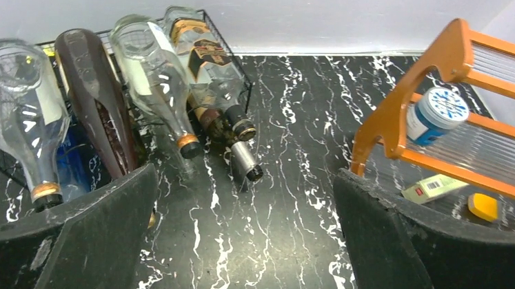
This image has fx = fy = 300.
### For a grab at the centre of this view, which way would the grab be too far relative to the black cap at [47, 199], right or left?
Right.

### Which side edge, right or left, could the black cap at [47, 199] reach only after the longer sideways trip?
Right.

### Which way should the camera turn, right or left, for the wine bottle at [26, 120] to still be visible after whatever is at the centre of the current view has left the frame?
Left.

